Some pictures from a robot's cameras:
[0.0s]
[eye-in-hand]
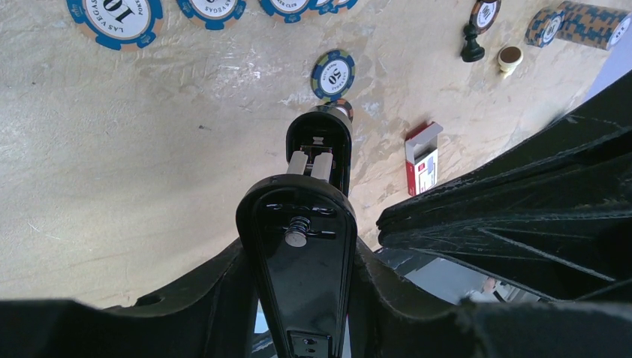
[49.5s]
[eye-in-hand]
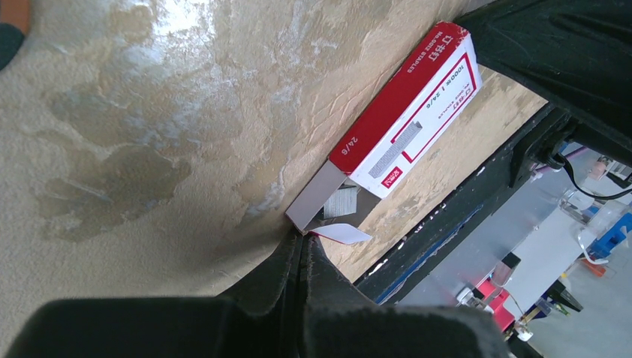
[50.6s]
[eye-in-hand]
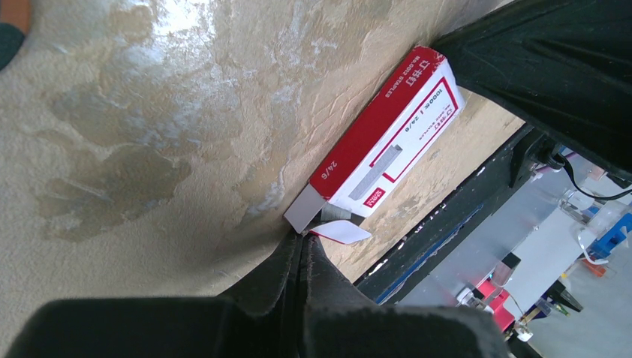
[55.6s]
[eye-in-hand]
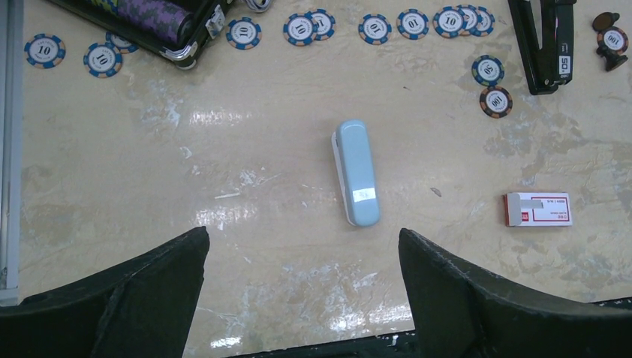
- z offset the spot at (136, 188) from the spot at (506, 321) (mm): 272
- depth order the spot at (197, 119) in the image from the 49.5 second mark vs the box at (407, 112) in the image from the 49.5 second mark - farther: box at (407, 112) in the image from the 49.5 second mark
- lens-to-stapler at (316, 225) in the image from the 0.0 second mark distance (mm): 99
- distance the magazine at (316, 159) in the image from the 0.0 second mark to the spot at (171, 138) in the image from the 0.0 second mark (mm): 133
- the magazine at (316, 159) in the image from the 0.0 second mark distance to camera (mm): 119
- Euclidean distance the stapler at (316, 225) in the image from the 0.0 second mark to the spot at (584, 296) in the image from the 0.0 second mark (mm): 105
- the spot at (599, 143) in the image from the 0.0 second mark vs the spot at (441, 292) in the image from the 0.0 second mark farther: spot at (441, 292) in the image from the 0.0 second mark
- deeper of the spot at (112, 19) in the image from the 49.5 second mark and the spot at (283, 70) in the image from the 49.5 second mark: spot at (283, 70) in the image from the 49.5 second mark
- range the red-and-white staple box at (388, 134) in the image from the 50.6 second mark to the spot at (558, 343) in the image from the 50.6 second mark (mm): 2789
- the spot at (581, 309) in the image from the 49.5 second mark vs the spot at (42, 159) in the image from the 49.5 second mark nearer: spot at (42, 159) in the image from the 49.5 second mark
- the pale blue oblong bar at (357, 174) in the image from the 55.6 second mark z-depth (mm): 307
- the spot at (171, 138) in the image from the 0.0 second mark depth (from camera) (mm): 211
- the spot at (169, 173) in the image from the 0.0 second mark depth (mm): 224
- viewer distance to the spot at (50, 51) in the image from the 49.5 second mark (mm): 62
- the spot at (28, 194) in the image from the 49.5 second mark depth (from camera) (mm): 74
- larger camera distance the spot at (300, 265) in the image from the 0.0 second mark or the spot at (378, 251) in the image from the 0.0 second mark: spot at (378, 251) in the image from the 0.0 second mark
